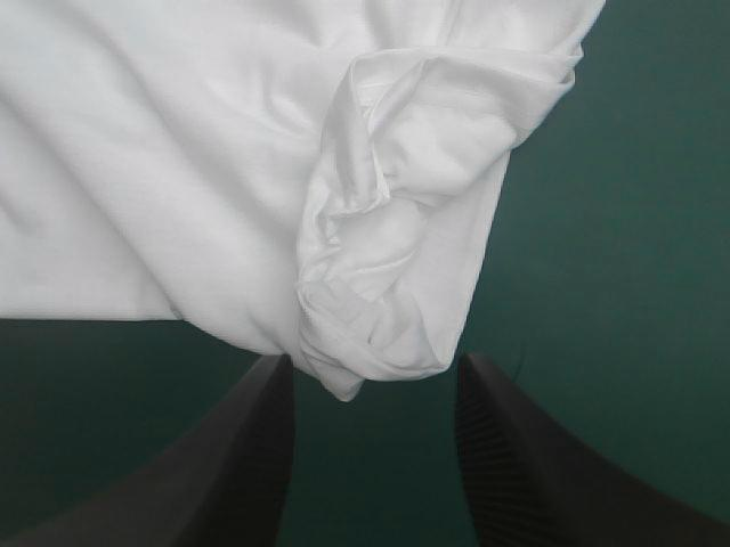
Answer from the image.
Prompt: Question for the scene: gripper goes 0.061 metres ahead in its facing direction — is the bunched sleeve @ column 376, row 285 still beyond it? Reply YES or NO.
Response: YES.

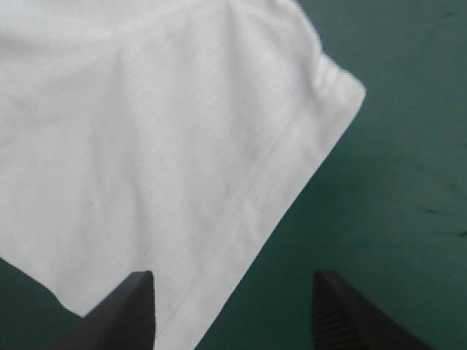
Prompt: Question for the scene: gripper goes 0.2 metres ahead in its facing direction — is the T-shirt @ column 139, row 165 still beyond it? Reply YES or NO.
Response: NO.

